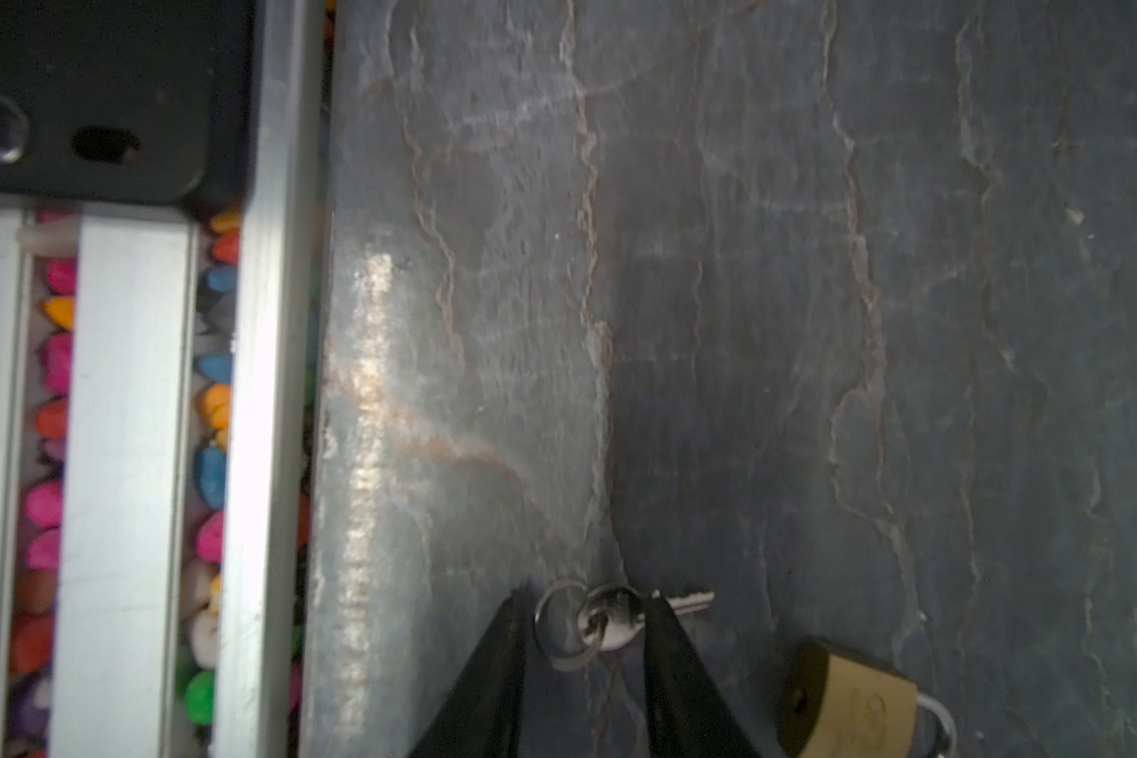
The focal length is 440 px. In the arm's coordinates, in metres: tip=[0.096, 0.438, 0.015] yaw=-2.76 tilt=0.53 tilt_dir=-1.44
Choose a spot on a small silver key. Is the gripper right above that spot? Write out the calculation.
Small silver key: pixel (616, 623)
Spot straight below the gripper: (574, 611)
Gap right in the image: about 0.011 m
Gap up in the image: about -0.003 m
Image right, in the arm's axes = (cos(yaw), sin(yaw)) = (cos(-2.76), sin(-2.76)) = (-0.928, -0.372)
Image up, in the arm's axes = (-sin(yaw), cos(yaw)) = (0.372, -0.928)
Move = gap right * image right + gap up * image up = 0.011 * (-0.928, -0.372) + (-0.003) * (0.372, -0.928) = (-0.011, -0.001) m
New position = tip + move = (0.096, 0.438) + (-0.011, -0.001) = (0.085, 0.437) m
Distance to move = sqrt((-0.011)^2 + (-0.001)^2) = 0.011 m
Lined up (within 0.02 m)? 0.011 < 0.02, so yes
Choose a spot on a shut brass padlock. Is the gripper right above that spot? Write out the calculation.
Shut brass padlock: pixel (848, 717)
Spot straight below the gripper: (574, 611)
Gap right in the image: about 0.061 m
Gap up in the image: about -0.021 m
Image right, in the arm's axes = (cos(yaw), sin(yaw)) = (cos(-2.76), sin(-2.76)) = (-0.928, -0.372)
Image up, in the arm's axes = (-sin(yaw), cos(yaw)) = (0.372, -0.928)
Move = gap right * image right + gap up * image up = 0.061 * (-0.928, -0.372) + (-0.021) * (0.372, -0.928) = (-0.064, -0.003) m
New position = tip + move = (0.096, 0.438) + (-0.064, -0.003) = (0.032, 0.435) m
Distance to move = sqrt((-0.064)^2 + (-0.003)^2) = 0.064 m
Lined up (within 0.02 m)? 0.064 >= 0.02, so no
